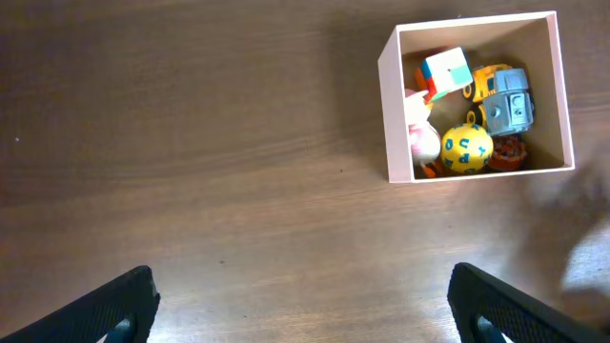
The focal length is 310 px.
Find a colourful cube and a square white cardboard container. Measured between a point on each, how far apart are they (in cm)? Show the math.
Colourful cube: at (443, 76), depth ~ 40.8 cm
Square white cardboard container: at (513, 39), depth ~ 41.0 cm
Offset in the image plane ~ 10.7 cm
Depth offset = 41.0 - 40.8 = 0.2 cm
Total distance = sqrt(offset in the image plane**2 + depth offset**2) = sqrt(10.7**2 + 0.2**2) = 10.7 cm
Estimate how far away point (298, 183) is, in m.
0.46
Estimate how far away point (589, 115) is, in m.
0.45
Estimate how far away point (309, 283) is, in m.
0.45
